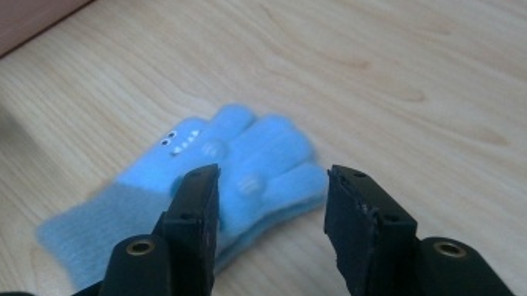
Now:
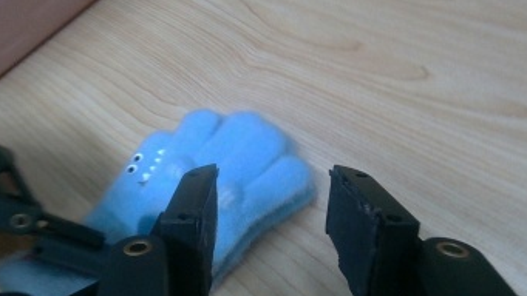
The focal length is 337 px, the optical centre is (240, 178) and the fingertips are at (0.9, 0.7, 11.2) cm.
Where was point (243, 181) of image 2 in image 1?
[267, 175]
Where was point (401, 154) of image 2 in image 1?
[397, 165]
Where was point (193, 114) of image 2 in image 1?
[230, 107]
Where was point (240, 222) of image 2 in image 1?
[258, 210]
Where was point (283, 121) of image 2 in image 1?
[298, 124]
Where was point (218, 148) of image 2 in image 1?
[251, 141]
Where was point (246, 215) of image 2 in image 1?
[264, 204]
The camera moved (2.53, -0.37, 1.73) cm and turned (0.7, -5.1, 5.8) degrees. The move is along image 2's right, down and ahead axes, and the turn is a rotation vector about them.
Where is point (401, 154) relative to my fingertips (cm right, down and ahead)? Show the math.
In image 1: (397, 165)
Lens distortion: small
Corrected for the turn = (397, 165) rotated by (-0.7, 5.1, -5.8) degrees = (433, 151)
Shift in x = 433 - 401 = 32 px
Pixels from centre = 433 - 240 = 193 px
Depth = (focal length · move right - pixels from centre · move ahead) / shift = (337 · 2.53 - 193 · 1.73) / 32 = (852.61 - 333.89) / 32 = 518.72 / 32 = 16.2 cm
Right of the camera = (x - centre x) · depth / focal length = (401 - 240) · 16.2 / 337 = 7.7 cm
Down from the camera = (y - centre y) · depth / focal length = (154 - 178) · 16.2 / 337 = -1.2 cm
From the fingertips = (right, down, depth) - fingertips = (7.7, -1.2, 16.2) - (0.9, 0.7, 11.2) = (6.8, -1.9, 5.0) cm
Would closing now pinch that exact spot? no
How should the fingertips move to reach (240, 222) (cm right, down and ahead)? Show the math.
In image 1: (258, 210)
Lens distortion: small
Corrected for the turn = (258, 210) rotated by (-0.7, 5.1, -5.8) degrees = (292, 211)
Shift in x = 292 - 240 = 52 px
Pixels from centre = 292 - 240 = 52 px
Depth = (focal length · move right - pixels from centre · move ahead) / shift = (337 · 2.53 - 52 · 1.73) / 52 = (852.61 - 89.96) / 52 = 762.65 / 52 = 14.7 cm
Right of the camera = (x - centre x) · depth / focal length = (240 - 240) · 14.7 / 337 = 0.0 cm
Down from the camera = (y - centre y) · depth / focal length = (222 - 178) · 14.7 / 337 = 1.9 cm
From the fingertips = (right, down, depth) - fingertips = (0.0, 1.9, 14.7) - (0.9, 0.7, 11.2) = (-0.9, 1.2, 3.5) cm
Would closing now pinch that exact spot? no
